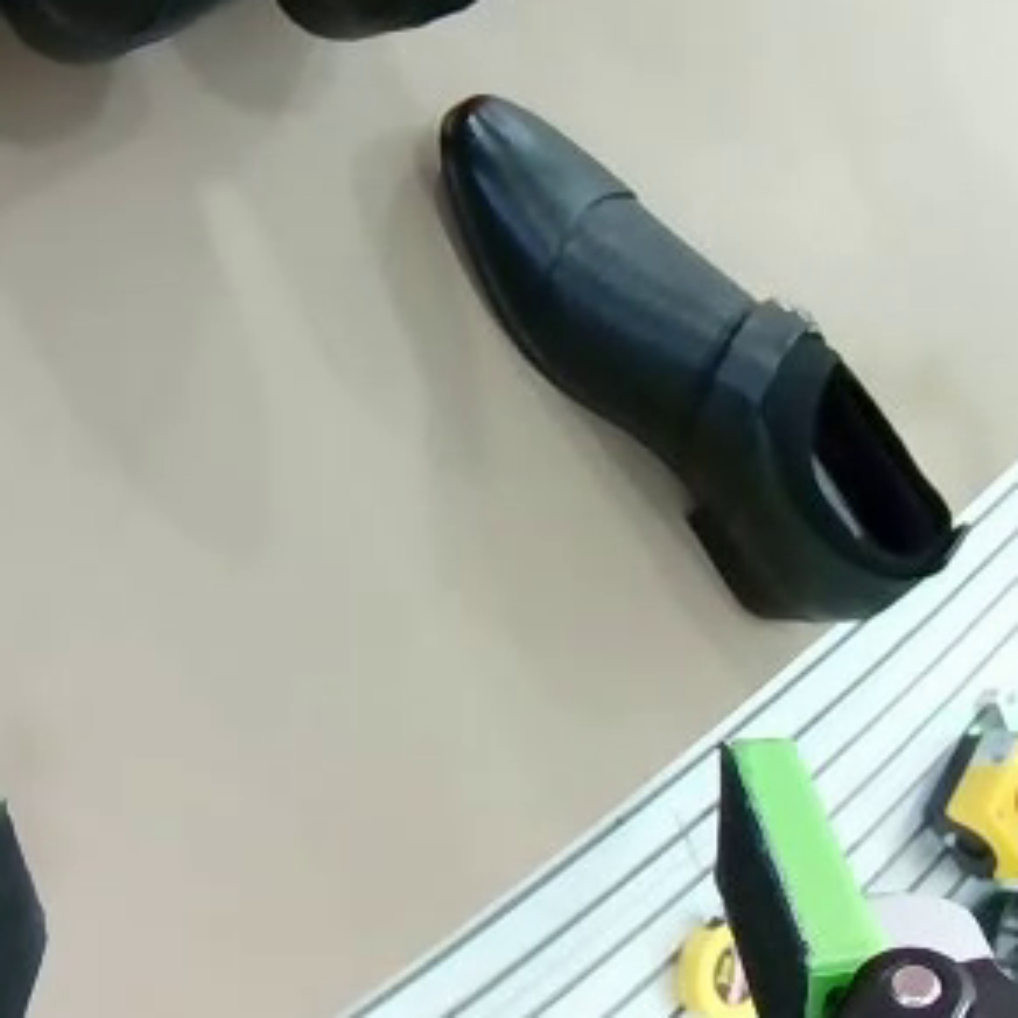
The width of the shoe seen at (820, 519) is 7.5 centimeters.
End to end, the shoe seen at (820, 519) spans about 26.1 centimeters.
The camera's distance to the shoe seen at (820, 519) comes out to 46.8 centimeters.
